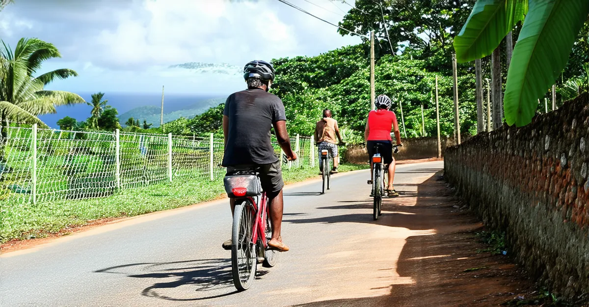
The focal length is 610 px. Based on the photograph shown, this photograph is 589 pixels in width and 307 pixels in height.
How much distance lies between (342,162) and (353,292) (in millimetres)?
35693

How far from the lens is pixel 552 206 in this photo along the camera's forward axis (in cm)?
432

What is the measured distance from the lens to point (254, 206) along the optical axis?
5.20m

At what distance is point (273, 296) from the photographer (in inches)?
194

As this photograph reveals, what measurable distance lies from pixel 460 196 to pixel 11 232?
8.15 metres

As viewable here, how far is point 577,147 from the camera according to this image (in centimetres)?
378

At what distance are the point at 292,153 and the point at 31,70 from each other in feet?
106

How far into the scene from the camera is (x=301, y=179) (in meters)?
21.8

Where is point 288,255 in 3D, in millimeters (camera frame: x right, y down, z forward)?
(-64, 1147, 6879)

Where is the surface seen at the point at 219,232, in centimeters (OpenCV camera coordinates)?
(-108, 113, 867)

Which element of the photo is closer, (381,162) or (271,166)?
(271,166)

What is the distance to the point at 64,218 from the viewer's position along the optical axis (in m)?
10.4

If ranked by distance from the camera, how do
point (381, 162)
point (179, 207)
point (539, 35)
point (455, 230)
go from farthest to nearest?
point (179, 207)
point (381, 162)
point (455, 230)
point (539, 35)

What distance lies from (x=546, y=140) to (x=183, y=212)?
8366mm

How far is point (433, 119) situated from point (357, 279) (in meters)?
43.8

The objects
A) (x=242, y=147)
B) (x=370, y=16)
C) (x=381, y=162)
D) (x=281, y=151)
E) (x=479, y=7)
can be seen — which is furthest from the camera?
(x=370, y=16)

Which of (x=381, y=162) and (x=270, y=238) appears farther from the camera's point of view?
(x=381, y=162)

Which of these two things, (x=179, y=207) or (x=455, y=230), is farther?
(x=179, y=207)

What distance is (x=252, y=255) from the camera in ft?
17.1

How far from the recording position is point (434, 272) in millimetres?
5539

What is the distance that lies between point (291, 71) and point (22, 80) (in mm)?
27176

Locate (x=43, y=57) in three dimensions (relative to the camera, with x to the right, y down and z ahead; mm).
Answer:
(-13892, -5283, 33625)

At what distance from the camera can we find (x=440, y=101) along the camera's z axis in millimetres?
47969
